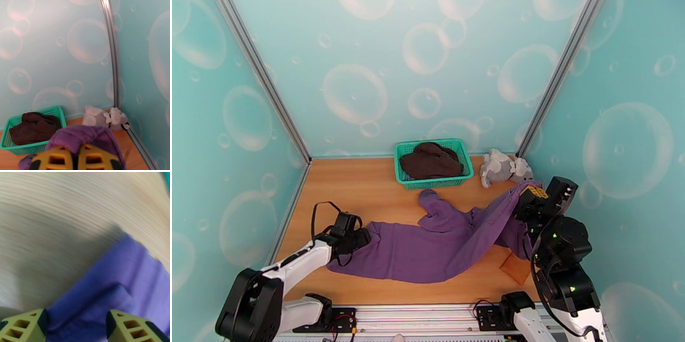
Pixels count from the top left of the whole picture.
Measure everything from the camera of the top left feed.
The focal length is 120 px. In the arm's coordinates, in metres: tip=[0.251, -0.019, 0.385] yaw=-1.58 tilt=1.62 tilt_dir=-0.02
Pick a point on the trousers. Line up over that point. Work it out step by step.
Trousers: pixel (83, 137)
Spot straight below the gripper: (78, 146)
Gap right in the picture: about 0.006 m
Gap up in the picture: about 0.001 m
Picture right, in the arm's axes = (cos(yaw), sin(yaw)) = (cos(-1.58), sin(-1.58)) = (-0.009, -1.000)
Picture up, in the arm's axes = (-sin(yaw), cos(yaw)) = (1.000, -0.009)
Move = gap right * picture right + gap up * picture up = 0.006 * (-0.009, -1.000) + 0.001 * (1.000, -0.009) = (0.001, -0.006) m
New position = tip + move = (0.251, -0.019) + (0.001, -0.006) = (0.252, -0.025) m
Distance to move = sqrt(0.001^2 + (-0.006)^2) = 0.006 m
Lined up before moving (within 0.02 m)? 0.006 < 0.02, so yes
